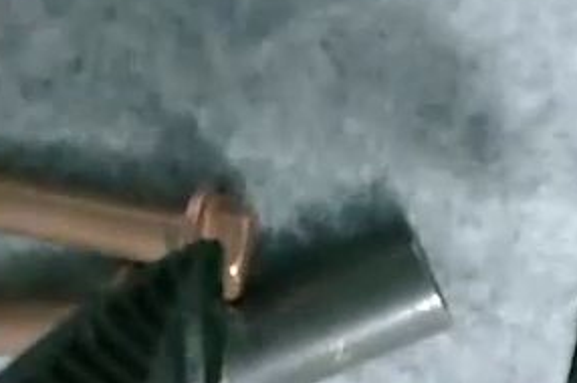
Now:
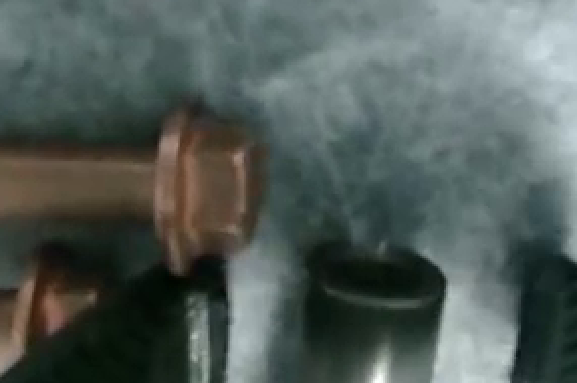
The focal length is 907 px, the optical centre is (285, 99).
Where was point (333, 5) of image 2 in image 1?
out of view
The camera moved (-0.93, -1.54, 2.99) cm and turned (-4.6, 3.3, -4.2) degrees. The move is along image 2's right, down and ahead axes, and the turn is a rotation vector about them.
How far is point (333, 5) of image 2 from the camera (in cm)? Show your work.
Same point in image 1: out of view, so can't triangulate
Depth ≈ 10.6 cm
